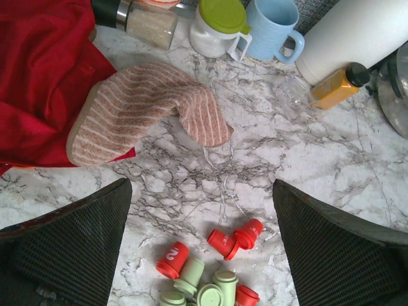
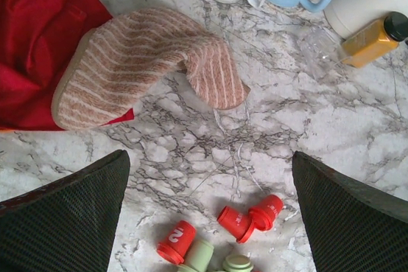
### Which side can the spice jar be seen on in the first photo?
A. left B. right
B

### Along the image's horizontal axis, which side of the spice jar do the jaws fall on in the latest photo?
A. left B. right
A

